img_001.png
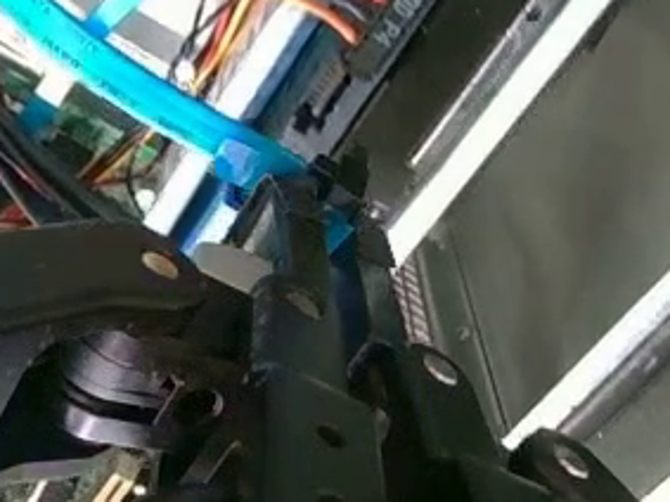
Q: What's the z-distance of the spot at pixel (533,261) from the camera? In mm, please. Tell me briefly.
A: That's 263 millimetres.
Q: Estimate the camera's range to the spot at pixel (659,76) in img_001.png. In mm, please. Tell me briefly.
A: Roughly 246 millimetres from the viewpoint.
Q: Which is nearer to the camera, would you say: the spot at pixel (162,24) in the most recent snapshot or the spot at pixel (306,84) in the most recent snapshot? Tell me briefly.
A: The spot at pixel (306,84) in the most recent snapshot, I think.
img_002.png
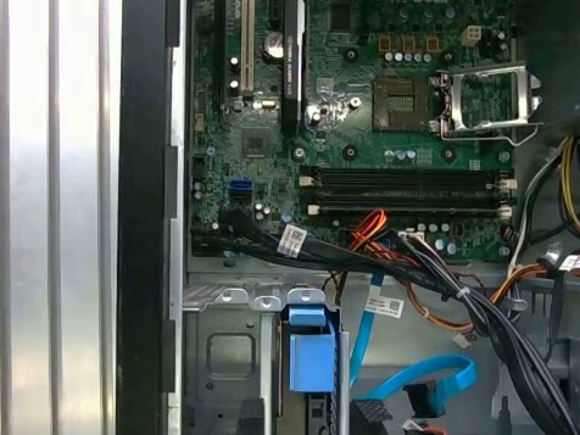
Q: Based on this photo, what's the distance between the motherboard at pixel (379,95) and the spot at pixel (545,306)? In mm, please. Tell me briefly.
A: The distance is about 188 millimetres.
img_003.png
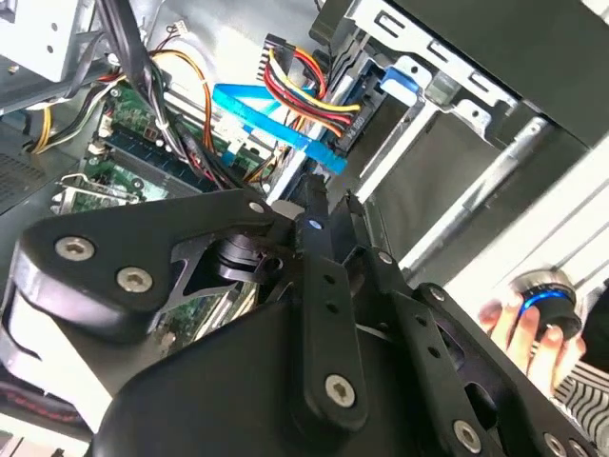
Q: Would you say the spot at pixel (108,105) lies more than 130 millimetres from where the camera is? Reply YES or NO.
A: YES.
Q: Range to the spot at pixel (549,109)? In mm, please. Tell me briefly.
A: Roughly 155 millimetres from the viewpoint.
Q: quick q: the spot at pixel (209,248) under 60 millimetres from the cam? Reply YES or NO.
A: NO.
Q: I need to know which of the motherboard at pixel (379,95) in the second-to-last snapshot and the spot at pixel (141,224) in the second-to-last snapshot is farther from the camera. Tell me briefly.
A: That would be the motherboard at pixel (379,95) in the second-to-last snapshot.
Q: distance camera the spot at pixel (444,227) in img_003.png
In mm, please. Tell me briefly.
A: The spot at pixel (444,227) in img_003.png sits about 193 millimetres away.
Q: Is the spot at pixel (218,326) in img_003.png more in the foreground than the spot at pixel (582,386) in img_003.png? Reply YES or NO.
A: YES.
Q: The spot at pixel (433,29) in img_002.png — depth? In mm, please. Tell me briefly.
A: Close to 376 millimetres.
